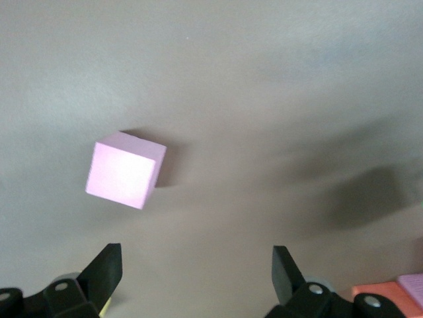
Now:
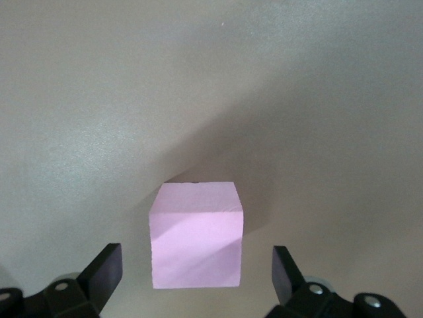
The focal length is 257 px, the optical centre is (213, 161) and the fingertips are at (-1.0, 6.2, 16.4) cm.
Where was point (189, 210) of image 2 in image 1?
[122, 149]
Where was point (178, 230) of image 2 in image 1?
[111, 159]
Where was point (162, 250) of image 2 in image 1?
[97, 168]
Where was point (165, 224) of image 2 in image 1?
[104, 152]
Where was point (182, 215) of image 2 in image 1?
[117, 150]
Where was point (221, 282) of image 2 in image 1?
[129, 202]
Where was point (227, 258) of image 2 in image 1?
[137, 188]
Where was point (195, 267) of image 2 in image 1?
[116, 187]
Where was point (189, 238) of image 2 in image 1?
[117, 166]
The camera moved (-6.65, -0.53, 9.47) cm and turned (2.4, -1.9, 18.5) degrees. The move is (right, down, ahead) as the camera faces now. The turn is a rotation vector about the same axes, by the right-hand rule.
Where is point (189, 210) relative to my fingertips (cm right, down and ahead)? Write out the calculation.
Same point in image 1: (122, 149)
Lens distortion: small
Corrected for the turn = (122, 149) rotated by (-2.4, 1.9, -18.5) degrees = (134, 188)
Parallax in x = 134 - 189 = -55 px
Pixels from centre = 134 - 213 = -79 px
Depth = (focal length * move right - pixels from centre * move ahead) / parallax = (257 * (-6.65) - (-79) * 9.47) / (-55) = (-1709.05 - (-748.13)) / (-55) = -960.92 / (-55) = 17.5 cm
Right of the camera = (x - centre x) * depth / focal length = (189 - 213) * 17.5 / 257 = -1.6 cm
Down from the camera = (y - centre y) * depth / focal length = (210 - 161) * 17.5 / 257 = 3.3 cm
Offset = (right, down, depth) - fingertips = (-1.6, 3.3, 17.5) - (-1.0, 6.2, 16.4) = (-0.6, -2.9, 1.1) cm
Between the fingers? no
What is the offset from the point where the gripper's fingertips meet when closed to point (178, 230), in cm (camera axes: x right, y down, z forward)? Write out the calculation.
Same point in image 1: (111, 159)
Lens distortion: small
Corrected for the turn = (111, 159) rotated by (-2.4, 1.9, -18.5) degrees = (127, 200)
Parallax in x = 127 - 178 = -51 px
Pixels from centre = 127 - 213 = -86 px
Depth = (focal length * move right - pixels from centre * move ahead) / parallax = (257 * (-6.65) - (-86) * 9.47) / (-51) = (-1709.05 - (-814.42)) / (-51) = -894.63 / (-51) = 17.5 cm
Right of the camera = (x - centre x) * depth / focal length = (178 - 213) * 17.5 / 257 = -2.4 cm
Down from the camera = (y - centre y) * depth / focal length = (230 - 161) * 17.5 / 257 = 4.7 cm
Offset = (right, down, depth) - fingertips = (-2.4, 4.7, 17.5) - (-1.0, 6.2, 16.4) = (-1.4, -1.5, 1.1) cm
Between the fingers? maybe
